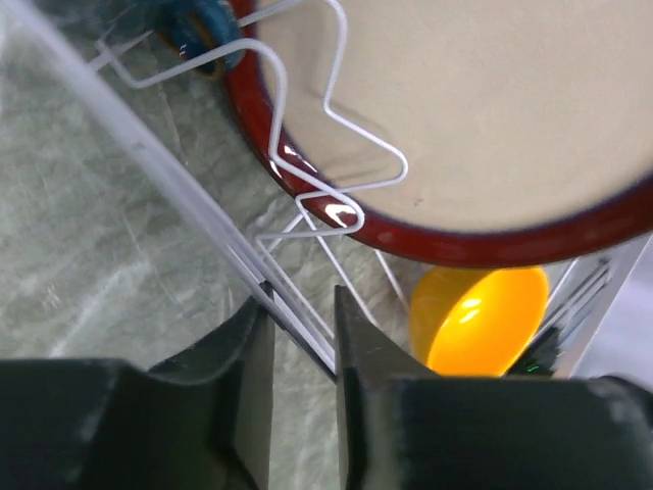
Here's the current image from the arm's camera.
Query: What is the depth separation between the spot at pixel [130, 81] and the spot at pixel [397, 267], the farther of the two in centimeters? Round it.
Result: approx. 15 centimetres
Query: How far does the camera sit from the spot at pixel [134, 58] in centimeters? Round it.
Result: approx. 17 centimetres
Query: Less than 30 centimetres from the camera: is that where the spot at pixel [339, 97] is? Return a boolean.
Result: true
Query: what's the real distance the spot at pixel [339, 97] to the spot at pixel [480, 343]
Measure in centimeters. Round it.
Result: approx. 23 centimetres
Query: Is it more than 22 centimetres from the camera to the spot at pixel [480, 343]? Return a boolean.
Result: true
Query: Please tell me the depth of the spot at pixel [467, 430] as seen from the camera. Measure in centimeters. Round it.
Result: approx. 3 centimetres
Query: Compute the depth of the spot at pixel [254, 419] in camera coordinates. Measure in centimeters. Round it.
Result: approx. 10 centimetres
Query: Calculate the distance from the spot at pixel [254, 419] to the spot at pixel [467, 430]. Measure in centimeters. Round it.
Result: approx. 8 centimetres
